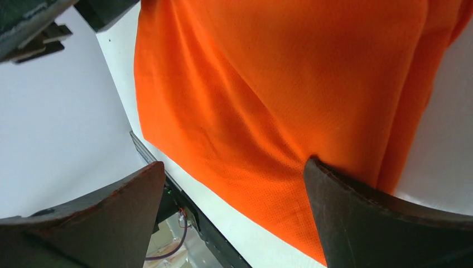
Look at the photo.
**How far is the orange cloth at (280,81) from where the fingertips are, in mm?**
57

